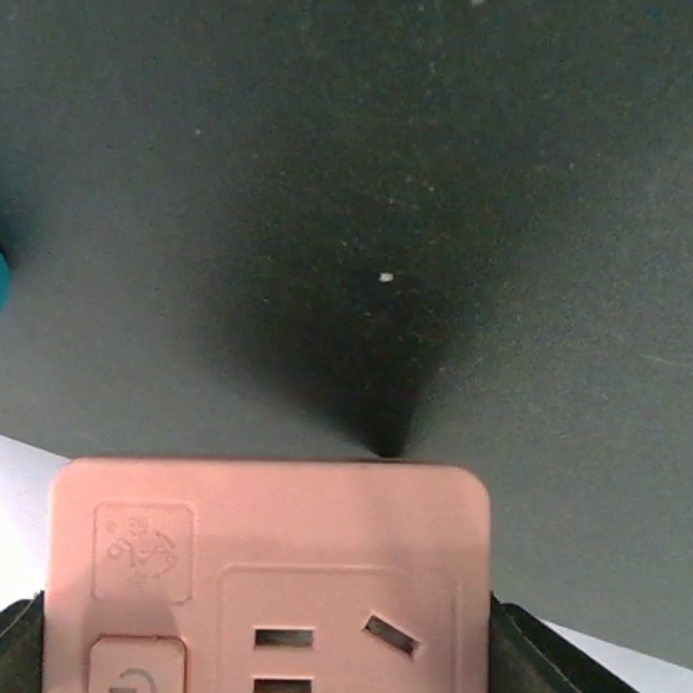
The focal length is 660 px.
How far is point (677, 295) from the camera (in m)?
0.074
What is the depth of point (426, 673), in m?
0.085
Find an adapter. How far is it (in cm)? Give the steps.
Position in the image: (266, 628)
Edge pixels: (46, 631), (487, 631)
Span in the image = 487 - 46 = 441 px
Real span ≈ 5.8 cm
Distance from the camera = focal length × real span / span in the image = 660 × 5.8 / 441 = 8.7 cm
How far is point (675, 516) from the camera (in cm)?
12.3
